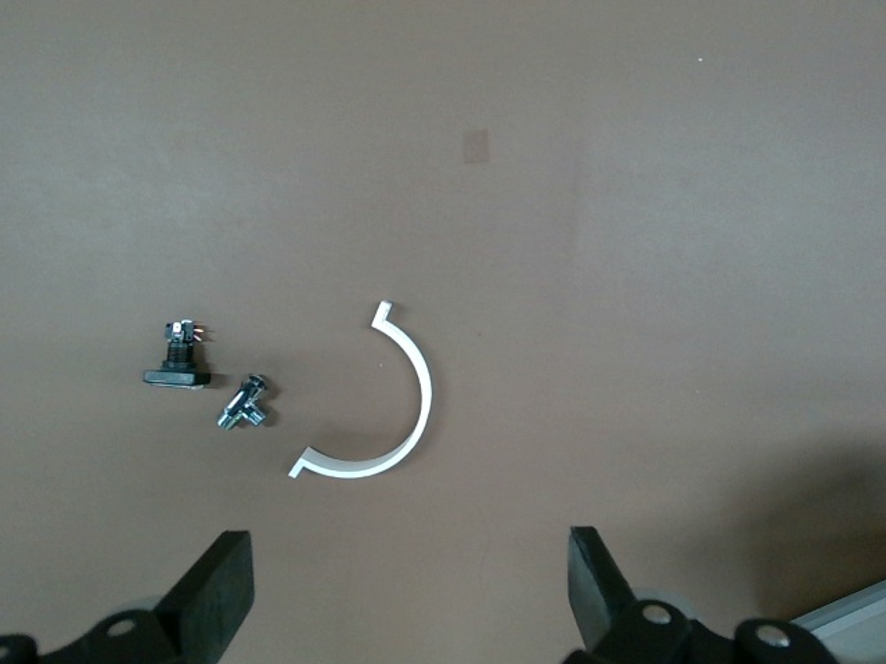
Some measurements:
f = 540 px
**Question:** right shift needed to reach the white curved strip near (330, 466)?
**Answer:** nope

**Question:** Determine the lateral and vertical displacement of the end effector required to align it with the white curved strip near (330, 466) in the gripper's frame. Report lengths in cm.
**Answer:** left: 10.4 cm, then down: 9.4 cm

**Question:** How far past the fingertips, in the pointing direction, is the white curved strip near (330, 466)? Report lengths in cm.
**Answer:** 34.9 cm

